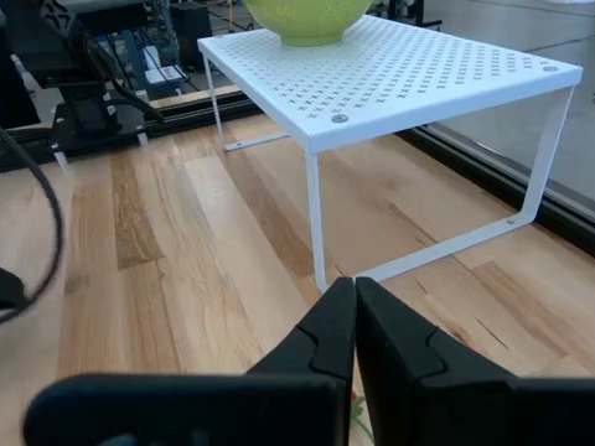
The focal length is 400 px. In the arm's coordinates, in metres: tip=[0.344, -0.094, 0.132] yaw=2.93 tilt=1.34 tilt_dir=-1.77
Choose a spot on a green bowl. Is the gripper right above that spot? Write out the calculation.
Green bowl: at (309, 22)
Going straight down, the gripper lands: below the picture
Error right in the picture ≈ -0.018 m
Error up in the picture ≈ 0.332 m
Picture right, in the arm's axes = (cos(yaw), sin(yaw)) = (cos(2.93), sin(2.93)) = (-0.978, 0.210)
Picture up, in the arm's axes = (-sin(yaw), cos(yaw)) = (-0.210, -0.978)
Move = error right * picture right + error up * picture up = -0.018 * (-0.978, 0.210) + 0.332 * (-0.210, -0.978) = (-0.052, -0.328) m
Goal = tip + move = (0.344, -0.094) + (-0.052, -0.328) = (0.292, -0.422) m
Distance to move = sqrt((-0.052)^2 + (-0.328)^2) = 0.332 m
Lined up (within 0.02 m)? 0.332 >= 0.02, so no
